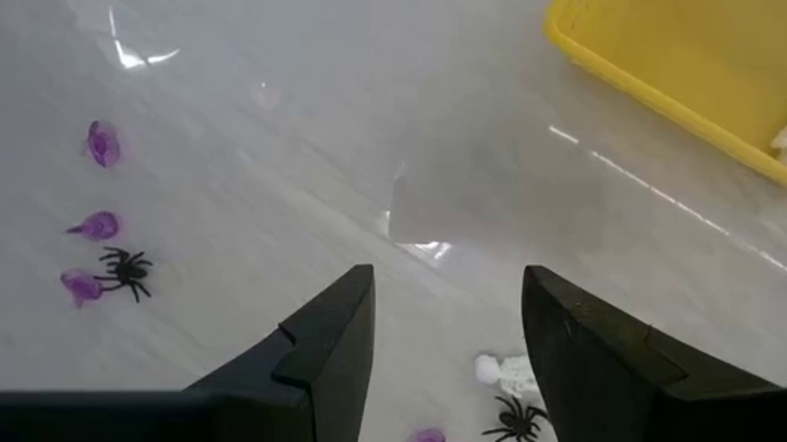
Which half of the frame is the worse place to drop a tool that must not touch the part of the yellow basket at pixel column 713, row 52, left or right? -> right
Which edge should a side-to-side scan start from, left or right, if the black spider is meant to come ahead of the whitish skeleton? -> left
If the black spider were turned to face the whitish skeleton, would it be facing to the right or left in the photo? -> right
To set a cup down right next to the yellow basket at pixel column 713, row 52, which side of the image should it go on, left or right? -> right
